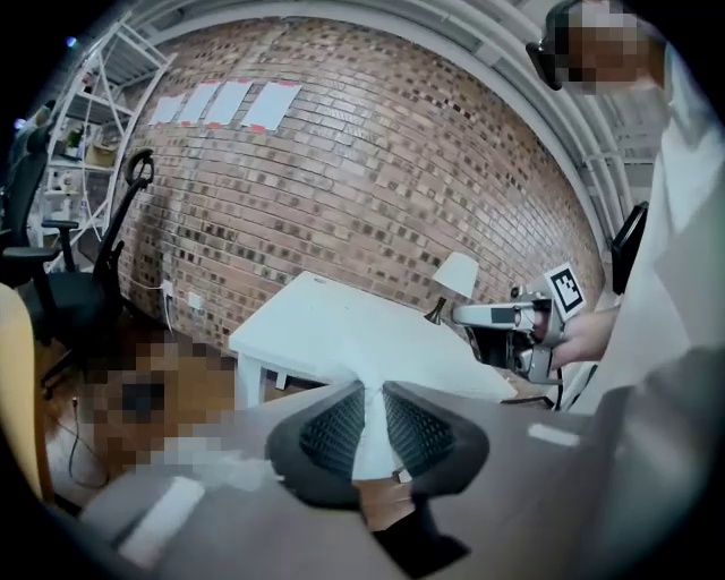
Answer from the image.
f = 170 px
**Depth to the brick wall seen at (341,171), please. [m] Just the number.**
0.696

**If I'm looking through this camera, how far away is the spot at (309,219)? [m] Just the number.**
0.743

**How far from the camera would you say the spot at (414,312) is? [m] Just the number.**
0.880

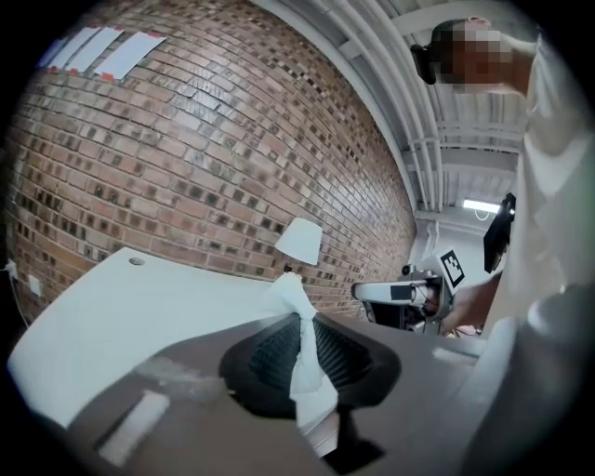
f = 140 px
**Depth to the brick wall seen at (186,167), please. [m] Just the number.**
0.411

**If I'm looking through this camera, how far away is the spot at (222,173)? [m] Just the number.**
0.500

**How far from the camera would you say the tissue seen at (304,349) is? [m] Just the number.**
0.098

